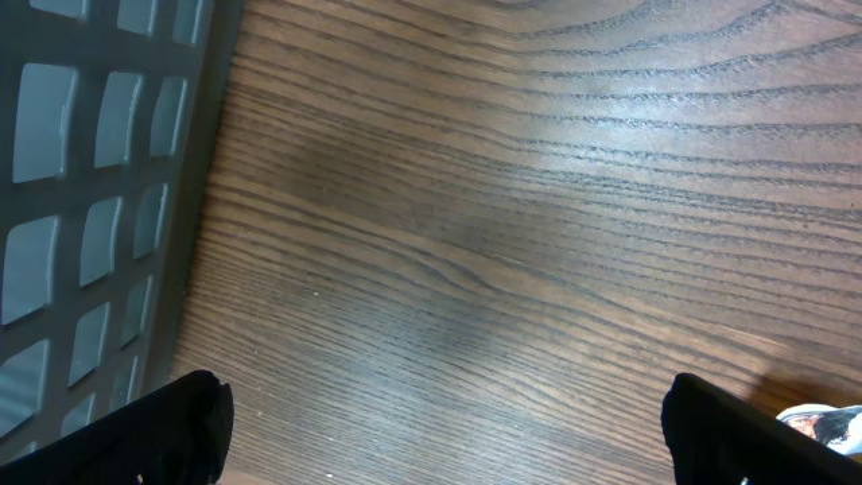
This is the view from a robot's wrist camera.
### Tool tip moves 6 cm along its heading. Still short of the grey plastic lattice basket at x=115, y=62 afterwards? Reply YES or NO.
NO

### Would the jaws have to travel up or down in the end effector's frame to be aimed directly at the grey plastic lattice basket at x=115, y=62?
up

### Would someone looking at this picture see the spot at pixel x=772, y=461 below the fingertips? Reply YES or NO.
YES

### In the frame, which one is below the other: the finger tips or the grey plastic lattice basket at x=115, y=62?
the finger tips

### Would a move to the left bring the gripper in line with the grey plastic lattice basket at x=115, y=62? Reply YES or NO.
YES

